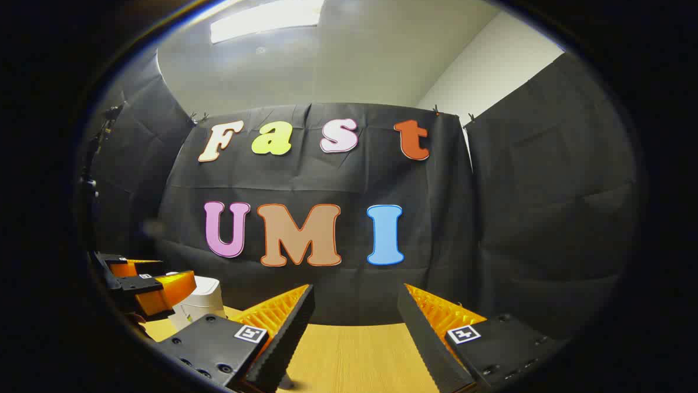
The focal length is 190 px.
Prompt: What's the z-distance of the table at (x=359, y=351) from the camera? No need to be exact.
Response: Estimated at 0.47 meters.

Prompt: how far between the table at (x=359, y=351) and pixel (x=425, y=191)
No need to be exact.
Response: They're about 0.82 meters apart.

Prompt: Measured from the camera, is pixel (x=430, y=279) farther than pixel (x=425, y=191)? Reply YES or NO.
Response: NO

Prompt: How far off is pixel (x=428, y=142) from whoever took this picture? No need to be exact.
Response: About 0.98 meters from the camera.

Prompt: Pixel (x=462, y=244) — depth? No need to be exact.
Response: It's 0.79 meters away.

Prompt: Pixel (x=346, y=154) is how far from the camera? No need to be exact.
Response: That's 0.89 meters.

